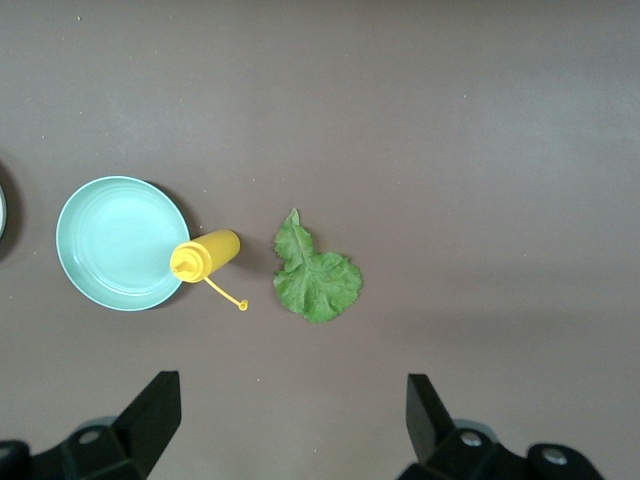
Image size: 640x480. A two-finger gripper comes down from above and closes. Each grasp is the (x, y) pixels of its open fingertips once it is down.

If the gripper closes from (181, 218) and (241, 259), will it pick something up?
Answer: No

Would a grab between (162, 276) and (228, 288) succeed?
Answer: No

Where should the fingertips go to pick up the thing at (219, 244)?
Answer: [[167, 242], [227, 281]]

